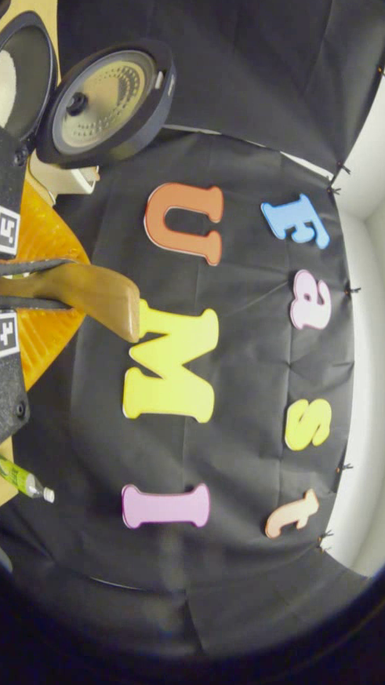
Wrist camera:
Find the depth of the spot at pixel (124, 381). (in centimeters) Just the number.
70.9
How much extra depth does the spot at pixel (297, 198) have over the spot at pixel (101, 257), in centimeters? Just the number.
19.5
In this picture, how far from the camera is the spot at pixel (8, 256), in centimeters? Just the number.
5.9
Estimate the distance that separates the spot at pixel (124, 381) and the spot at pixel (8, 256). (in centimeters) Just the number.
68.2
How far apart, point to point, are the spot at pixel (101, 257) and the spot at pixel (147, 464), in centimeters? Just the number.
64.3
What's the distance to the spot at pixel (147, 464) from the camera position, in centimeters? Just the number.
69.1
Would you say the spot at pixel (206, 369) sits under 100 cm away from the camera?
Yes.
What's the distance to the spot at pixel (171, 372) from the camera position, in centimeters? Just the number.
75.4
